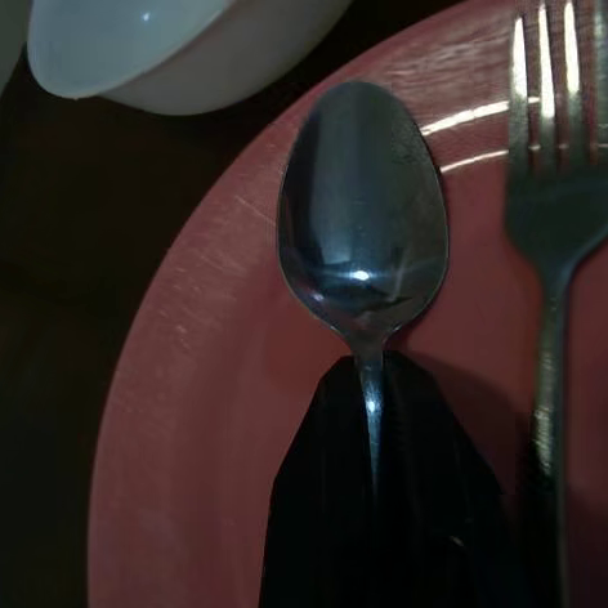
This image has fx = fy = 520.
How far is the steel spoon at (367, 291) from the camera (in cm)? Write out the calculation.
Real span ≈ 3.1 cm
Edges: (293, 291), (437, 291)
Span in the image = 437 - 293 = 144 px
Distance from the camera = focal length × real span / span in the image = 520 × 3.1 / 144 = 11.2 cm
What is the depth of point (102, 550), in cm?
12.4
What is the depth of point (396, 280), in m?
0.106
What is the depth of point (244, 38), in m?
0.141
